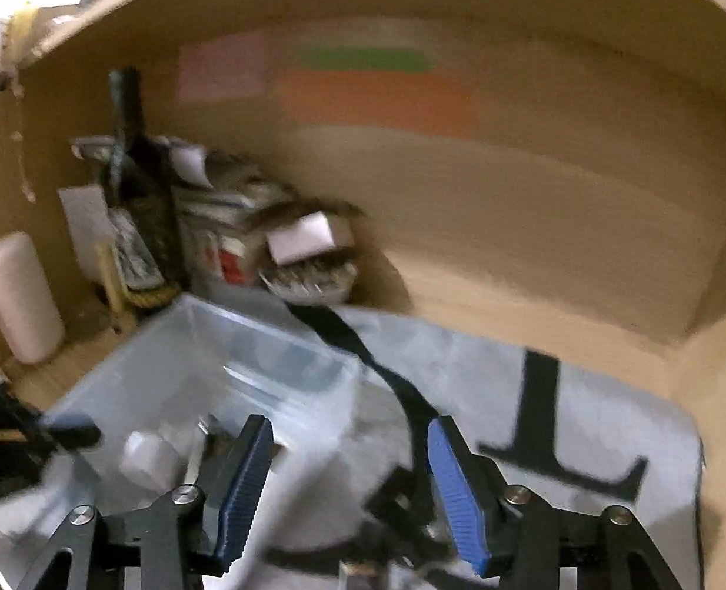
Of the surface at (580, 232) and the surface at (440, 565), the camera is closer to the surface at (440, 565).
Along the camera's viewing axis, the surface at (339, 93) is 0.35 m out.
Seen from the camera, the surface at (363, 487) lies at a depth of 0.23 m.
Of the surface at (257, 435) and the surface at (426, 169), the shallower in depth is the surface at (257, 435).
Between the surface at (257, 435) and the surface at (339, 93), the distance is 0.37 m.
